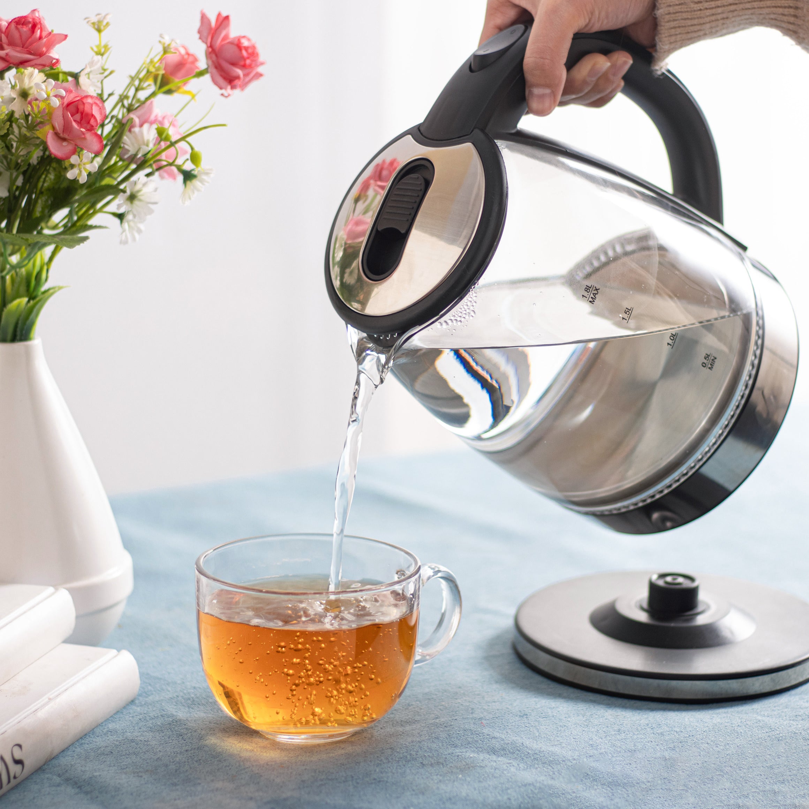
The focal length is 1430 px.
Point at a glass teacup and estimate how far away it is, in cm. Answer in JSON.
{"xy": [313, 631], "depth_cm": 59.9}
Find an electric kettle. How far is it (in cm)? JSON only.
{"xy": [568, 296], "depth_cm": 66.3}
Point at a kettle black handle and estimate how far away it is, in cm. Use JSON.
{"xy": [650, 90], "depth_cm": 76.9}
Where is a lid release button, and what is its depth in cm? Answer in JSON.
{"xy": [395, 220], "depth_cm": 63.3}
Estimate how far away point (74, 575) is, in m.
0.701
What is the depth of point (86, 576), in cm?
70.3
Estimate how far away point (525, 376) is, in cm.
67.7
